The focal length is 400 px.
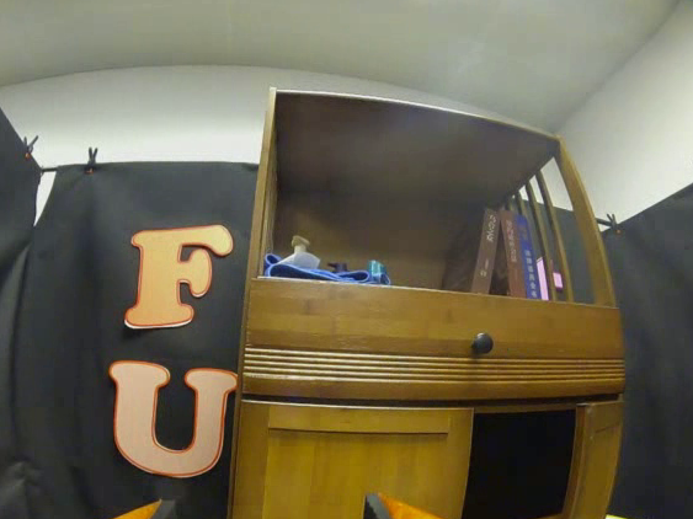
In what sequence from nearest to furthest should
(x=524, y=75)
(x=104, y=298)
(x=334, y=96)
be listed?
1. (x=334, y=96)
2. (x=104, y=298)
3. (x=524, y=75)

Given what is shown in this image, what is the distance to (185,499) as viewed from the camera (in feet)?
2.33

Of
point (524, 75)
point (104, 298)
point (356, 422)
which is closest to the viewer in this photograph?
point (356, 422)

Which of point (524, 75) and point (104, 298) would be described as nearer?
point (104, 298)

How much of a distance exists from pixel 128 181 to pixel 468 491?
1.16m

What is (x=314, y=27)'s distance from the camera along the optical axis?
1848 mm

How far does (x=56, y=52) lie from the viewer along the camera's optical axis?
1584 mm

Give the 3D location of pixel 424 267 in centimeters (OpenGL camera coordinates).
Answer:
(18.5, -1.7, -92.8)

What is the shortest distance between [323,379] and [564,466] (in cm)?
38.8

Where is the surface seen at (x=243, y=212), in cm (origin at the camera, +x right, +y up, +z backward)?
(-28.0, 15.4, -106.2)

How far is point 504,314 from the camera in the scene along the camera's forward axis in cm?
48.2

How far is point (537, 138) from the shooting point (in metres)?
0.74

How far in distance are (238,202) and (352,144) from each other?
434 mm

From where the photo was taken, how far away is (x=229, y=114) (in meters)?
1.74

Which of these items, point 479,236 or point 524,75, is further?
point 524,75

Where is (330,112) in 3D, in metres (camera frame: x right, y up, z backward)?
(-0.018, 0.321, -0.710)

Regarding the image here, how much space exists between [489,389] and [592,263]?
1.126ft

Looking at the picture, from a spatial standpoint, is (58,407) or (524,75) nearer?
(58,407)

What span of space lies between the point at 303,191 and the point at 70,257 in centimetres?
63.4

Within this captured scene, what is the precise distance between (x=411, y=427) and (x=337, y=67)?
2.33m

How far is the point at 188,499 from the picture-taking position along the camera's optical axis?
71.1 cm

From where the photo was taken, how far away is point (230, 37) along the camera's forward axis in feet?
6.04

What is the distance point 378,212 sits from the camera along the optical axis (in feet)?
3.11
